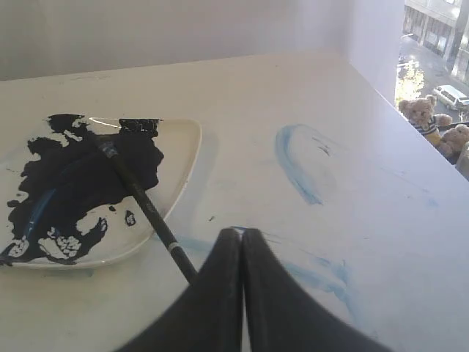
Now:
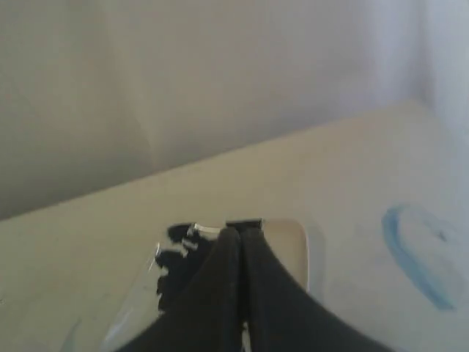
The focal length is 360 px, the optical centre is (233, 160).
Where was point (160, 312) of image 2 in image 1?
[19, 192]
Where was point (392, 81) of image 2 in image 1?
[315, 30]
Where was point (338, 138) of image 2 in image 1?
[255, 70]
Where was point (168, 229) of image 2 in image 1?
[51, 117]
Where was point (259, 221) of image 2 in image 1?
[156, 121]
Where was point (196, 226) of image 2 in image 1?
[83, 120]
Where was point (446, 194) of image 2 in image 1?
[339, 121]
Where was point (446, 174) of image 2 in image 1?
[343, 107]
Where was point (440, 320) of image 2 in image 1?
[308, 211]
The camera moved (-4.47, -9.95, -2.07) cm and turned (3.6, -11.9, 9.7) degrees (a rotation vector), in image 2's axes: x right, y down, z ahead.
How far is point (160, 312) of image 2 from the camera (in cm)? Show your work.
Same point in image 1: (19, 192)
Lens distortion: small
With the camera's turn undone = (19, 192) rotated by (-3.6, 11.9, -9.7) degrees = (118, 238)
Disparity in y = 238 - 312 = -74 px
Pixels from centre = 238 - 160 = 78 px
Depth = (focal length · move down - pixels from centre · move ahead) / disparity = (360 · (-9.95) - 78 · (-2.07)) / (-74) = (-3582 - (-161.46)) / (-74) = -3420.54 / (-74) = 46.2 cm
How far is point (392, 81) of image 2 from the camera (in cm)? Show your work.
Same point in image 1: (315, 30)
Lens distortion: small
With the camera's turn undone = (315, 30) rotated by (-3.6, 11.9, -9.7) degrees = (373, 29)
Disparity in y = 29 - 81 = -52 px
Pixels from centre = 29 - 160 = -131 px
Depth = (focal length · move down - pixels from centre · move ahead) / disparity = (360 · (-9.95) - (-131) · (-2.07)) / (-52) = (-3582 - 271.17) / (-52) = -3853.17 / (-52) = 74.1 cm
